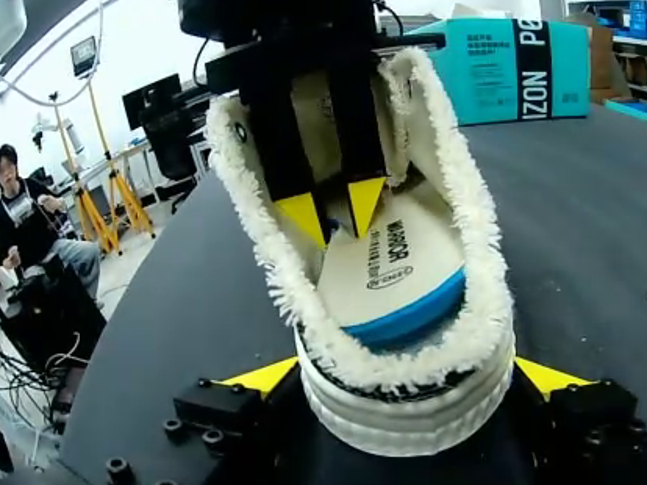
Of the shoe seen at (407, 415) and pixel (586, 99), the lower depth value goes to the shoe seen at (407, 415).
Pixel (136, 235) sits 283.0 cm from the camera.
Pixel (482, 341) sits 6.3 cm from the camera.
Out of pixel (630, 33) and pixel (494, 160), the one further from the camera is pixel (630, 33).
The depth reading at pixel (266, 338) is 14.9 cm.
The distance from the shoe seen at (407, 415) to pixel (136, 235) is 332.7 cm.
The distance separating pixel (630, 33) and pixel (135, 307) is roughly 328.3 cm.
